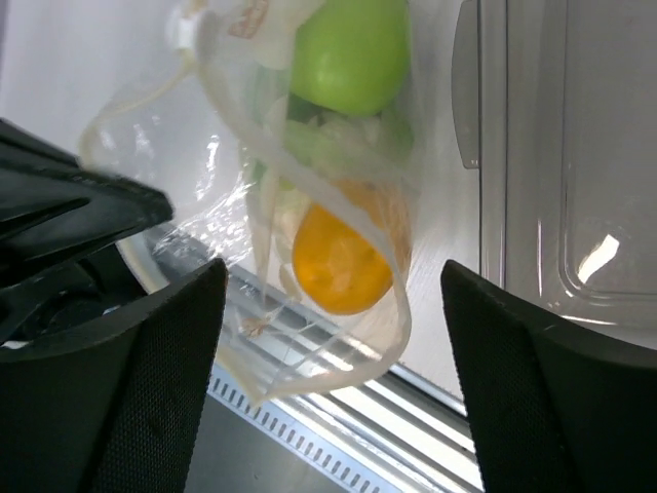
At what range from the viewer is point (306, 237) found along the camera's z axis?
242 millimetres

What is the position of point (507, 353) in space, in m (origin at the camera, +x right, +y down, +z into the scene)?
(0.043, 0.030, 0.097)

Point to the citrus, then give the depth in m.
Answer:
(339,262), 0.232 m

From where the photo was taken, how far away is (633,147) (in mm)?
284

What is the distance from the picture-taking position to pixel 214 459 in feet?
1.51

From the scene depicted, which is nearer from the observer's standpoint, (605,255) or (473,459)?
(605,255)

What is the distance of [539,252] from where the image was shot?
31.4 centimetres

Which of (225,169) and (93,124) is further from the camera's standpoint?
(93,124)

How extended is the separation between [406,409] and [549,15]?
343 mm

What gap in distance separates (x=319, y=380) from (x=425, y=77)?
0.971 feet

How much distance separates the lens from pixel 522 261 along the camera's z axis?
32.0 cm

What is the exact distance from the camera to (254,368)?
0.42m

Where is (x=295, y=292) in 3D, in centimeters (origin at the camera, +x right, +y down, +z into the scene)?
(-3.9, 6.1, 40.0)

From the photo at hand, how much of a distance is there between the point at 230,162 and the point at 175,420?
329 millimetres

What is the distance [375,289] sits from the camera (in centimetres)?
23.9

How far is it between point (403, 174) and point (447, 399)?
20.7cm

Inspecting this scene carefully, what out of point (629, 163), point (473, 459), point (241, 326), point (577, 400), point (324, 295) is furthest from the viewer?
point (241, 326)

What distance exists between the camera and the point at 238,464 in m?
0.45
